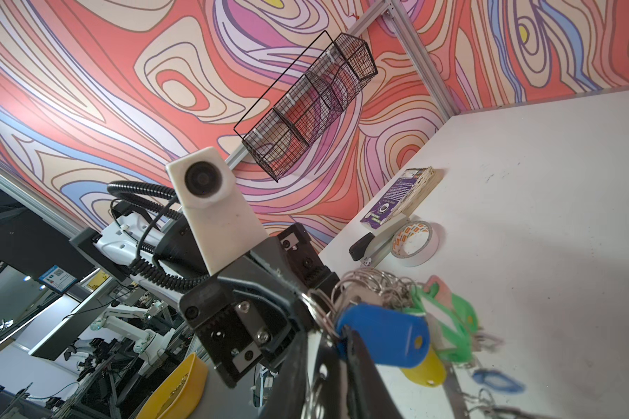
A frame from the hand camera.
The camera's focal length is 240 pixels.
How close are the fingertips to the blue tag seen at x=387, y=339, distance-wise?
0.031m

